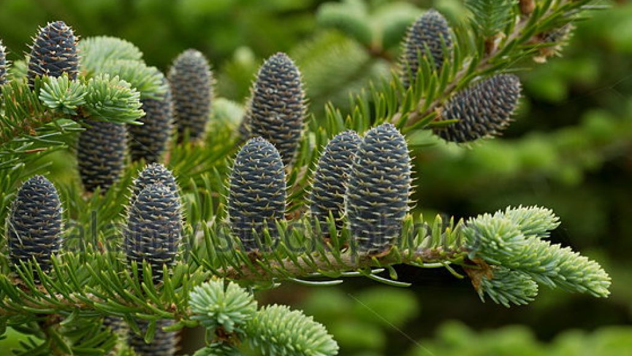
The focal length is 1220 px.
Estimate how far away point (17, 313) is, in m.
0.553
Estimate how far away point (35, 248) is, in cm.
55.0
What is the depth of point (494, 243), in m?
0.515
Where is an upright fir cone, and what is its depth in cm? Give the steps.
Position in the image: (379, 189)
Edges: (370, 253), (387, 124)
Apparent size = √((387 − 370)² + (253 − 124)²) = 130 px
Real size ≈ 5.6 cm
Distance = focal length × real size / apparent size = 1220 × 5.6 / 130 = 52.6 cm
